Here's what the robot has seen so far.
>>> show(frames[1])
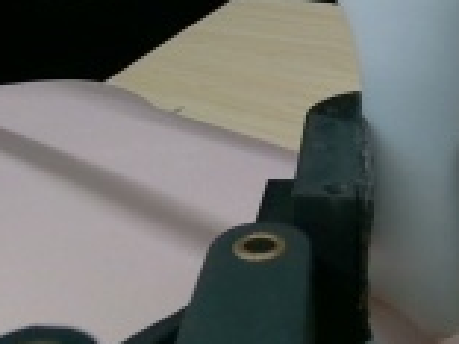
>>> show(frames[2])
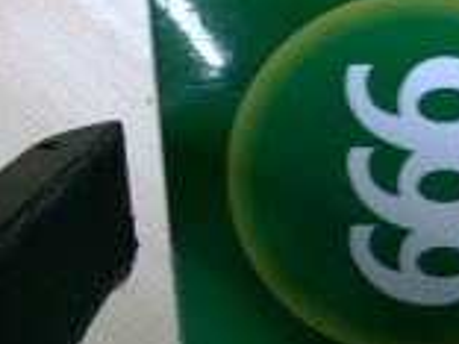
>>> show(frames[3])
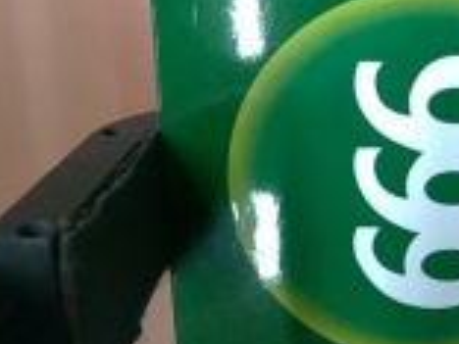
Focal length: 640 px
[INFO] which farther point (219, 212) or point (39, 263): point (219, 212)
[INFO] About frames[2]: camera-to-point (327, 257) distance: 9 cm
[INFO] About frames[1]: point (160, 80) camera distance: 61 cm
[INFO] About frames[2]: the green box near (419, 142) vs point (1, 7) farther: point (1, 7)
